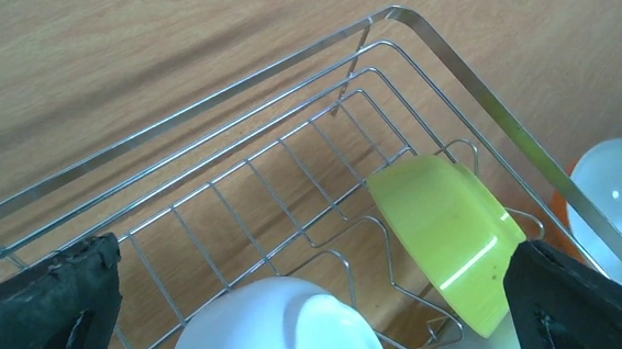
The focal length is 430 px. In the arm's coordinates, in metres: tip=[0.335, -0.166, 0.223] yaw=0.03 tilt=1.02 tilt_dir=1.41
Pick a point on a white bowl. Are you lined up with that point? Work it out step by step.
White bowl: at (278, 327)
Spot straight below the gripper: (239, 309)
Error right in the picture ≈ 0.015 m
Error up in the picture ≈ -0.006 m
Picture right, in the arm's axes = (cos(yaw), sin(yaw)) = (cos(0.03), sin(0.03)) = (1.000, 0.030)
Picture up, in the arm's axes = (-sin(yaw), cos(yaw)) = (-0.030, 1.000)
Move = error right × picture right + error up × picture up = 0.015 × (1.000, 0.030) + (-0.006) × (-0.030, 1.000) = (0.015, -0.006) m
Target = tip + move = (0.335, -0.166) + (0.015, -0.006) = (0.350, -0.172) m
Distance to move = √(0.015² + (-0.006)²) = 0.016 m
Lined up (within 0.02 m)? 0.016 < 0.02, so yes
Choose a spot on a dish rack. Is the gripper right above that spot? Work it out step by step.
Dish rack: at (220, 204)
Spot straight below the gripper: (239, 309)
Error right in the picture ≈ -0.006 m
Error up in the picture ≈ 0.079 m
Picture right, in the arm's axes = (cos(yaw), sin(yaw)) = (cos(0.03), sin(0.03)) = (1.000, 0.030)
Picture up, in the arm's axes = (-sin(yaw), cos(yaw)) = (-0.030, 1.000)
Move = error right × picture right + error up × picture up = -0.006 × (1.000, 0.030) + 0.079 × (-0.030, 1.000) = (-0.008, 0.079) m
Target = tip + move = (0.335, -0.166) + (-0.008, 0.079) = (0.327, -0.087) m
Distance to move = √((-0.008)² + 0.079²) = 0.079 m
Lined up (within 0.02 m)? 0.079 ≥ 0.02, so no
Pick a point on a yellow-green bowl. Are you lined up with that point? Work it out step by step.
Yellow-green bowl: at (450, 223)
Spot straight below the gripper: (239, 309)
Error right in the picture ≈ 0.102 m
Error up in the picture ≈ 0.044 m
Picture right, in the arm's axes = (cos(yaw), sin(yaw)) = (cos(0.03), sin(0.03)) = (1.000, 0.030)
Picture up, in the arm's axes = (-sin(yaw), cos(yaw)) = (-0.030, 1.000)
Move = error right × picture right + error up × picture up = 0.102 × (1.000, 0.030) + 0.044 × (-0.030, 1.000) = (0.101, 0.047) m
Target = tip + move = (0.335, -0.166) + (0.101, 0.047) = (0.436, -0.119) m
Distance to move = √(0.101² + 0.047²) = 0.111 m
Lined up (within 0.02 m)? 0.111 ≥ 0.02, so no
